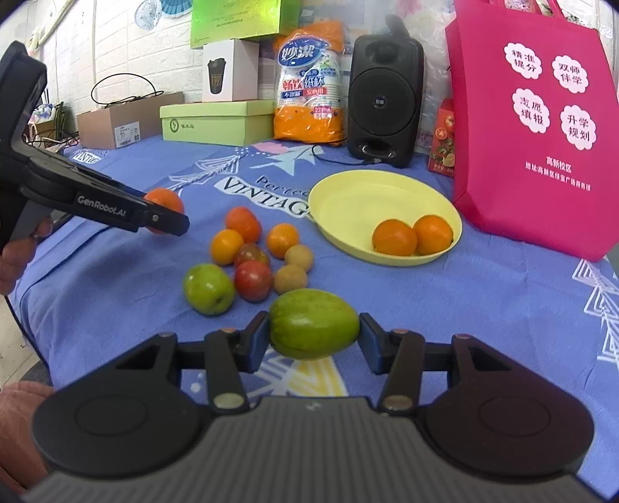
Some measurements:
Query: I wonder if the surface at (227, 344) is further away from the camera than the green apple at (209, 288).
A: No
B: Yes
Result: A: No
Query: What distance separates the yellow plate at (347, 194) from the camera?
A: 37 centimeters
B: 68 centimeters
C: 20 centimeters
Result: A: 37 centimeters
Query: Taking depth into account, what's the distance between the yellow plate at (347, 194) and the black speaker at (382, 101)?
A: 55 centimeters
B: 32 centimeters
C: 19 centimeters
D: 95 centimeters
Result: C: 19 centimeters
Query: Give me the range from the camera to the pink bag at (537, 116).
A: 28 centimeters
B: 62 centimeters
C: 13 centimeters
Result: A: 28 centimeters
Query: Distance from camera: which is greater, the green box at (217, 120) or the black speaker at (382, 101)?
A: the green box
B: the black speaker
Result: A: the green box
